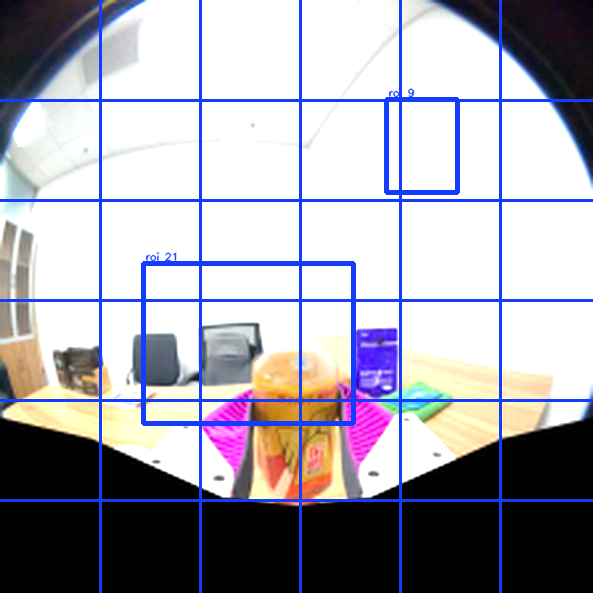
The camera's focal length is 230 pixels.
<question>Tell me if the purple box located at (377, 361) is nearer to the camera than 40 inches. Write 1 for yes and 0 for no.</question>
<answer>1</answer>
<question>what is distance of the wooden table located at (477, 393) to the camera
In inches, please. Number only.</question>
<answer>16.7</answer>
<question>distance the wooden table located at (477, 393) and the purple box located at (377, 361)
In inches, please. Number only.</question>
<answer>12.5</answer>
